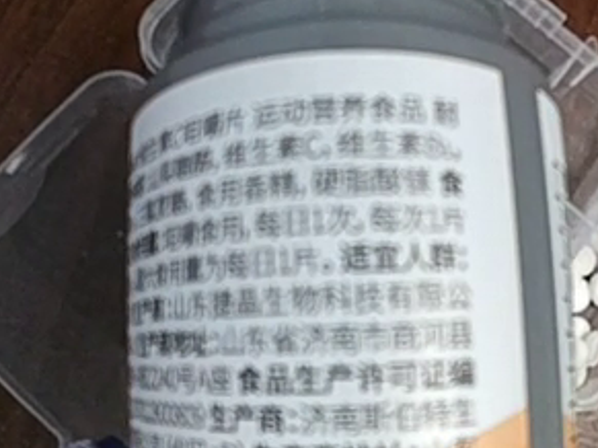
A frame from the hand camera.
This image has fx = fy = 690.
the spot at pixel (x=204, y=169) or the spot at pixel (x=58, y=91) nearer camera	the spot at pixel (x=204, y=169)
depth to the spot at pixel (x=107, y=175)	15.6 cm
camera-to-spot at pixel (x=122, y=85) distance	15.7 cm
